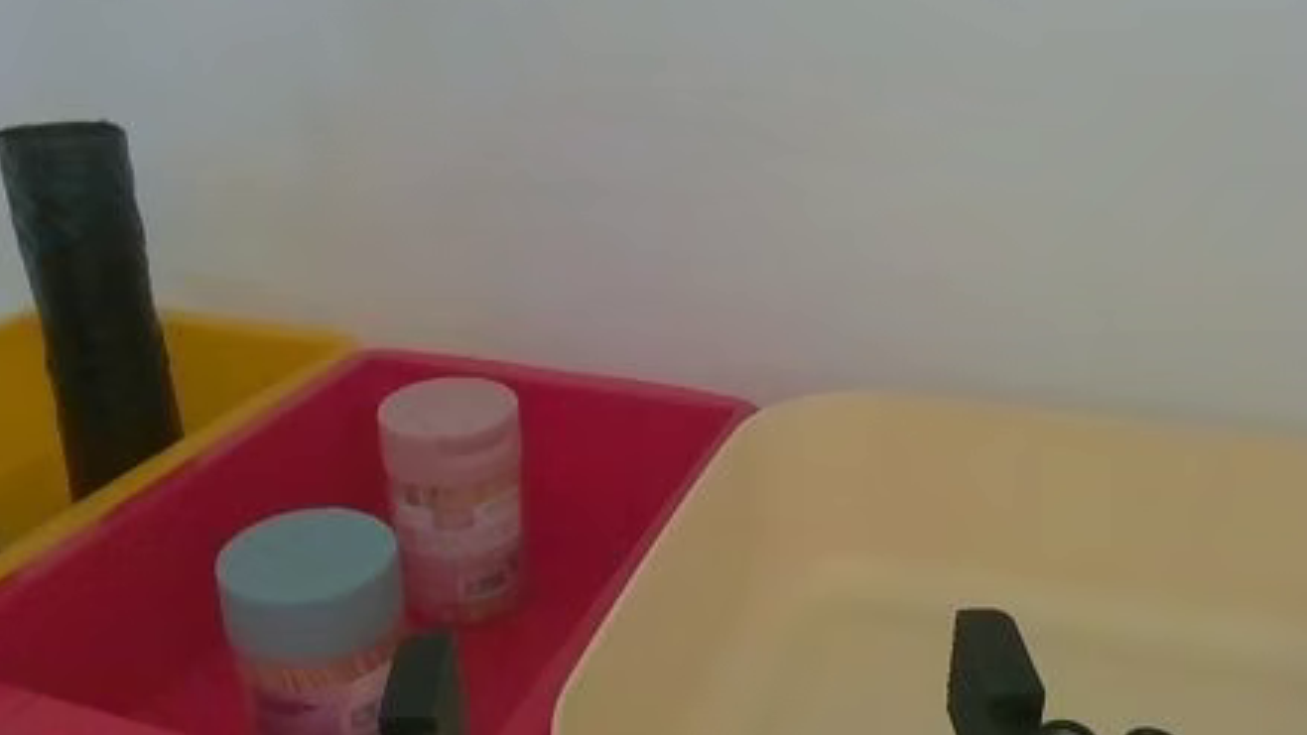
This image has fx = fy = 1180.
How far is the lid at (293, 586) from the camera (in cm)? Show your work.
True size ≈ 4.6 cm
Edge pixels: (220, 594), (398, 576)
Size in the image = √((398 − 220)² + (594 − 576)²) = 179 px
Distance = focal length × true size / size in the image = 1180 × 4.6 / 179 = 30.3 cm
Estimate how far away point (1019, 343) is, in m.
0.466
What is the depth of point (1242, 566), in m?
0.411
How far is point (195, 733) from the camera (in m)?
0.375
